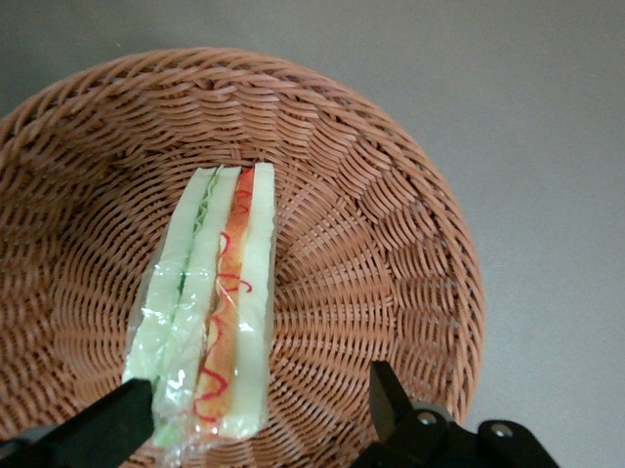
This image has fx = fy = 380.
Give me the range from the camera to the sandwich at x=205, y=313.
approx. 145 mm
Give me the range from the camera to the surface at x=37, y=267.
approx. 224 mm
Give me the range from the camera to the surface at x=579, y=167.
approx. 251 mm
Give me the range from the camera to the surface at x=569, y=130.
approx. 248 mm
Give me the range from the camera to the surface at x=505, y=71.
approx. 242 mm
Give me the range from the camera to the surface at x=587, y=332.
approx. 263 mm
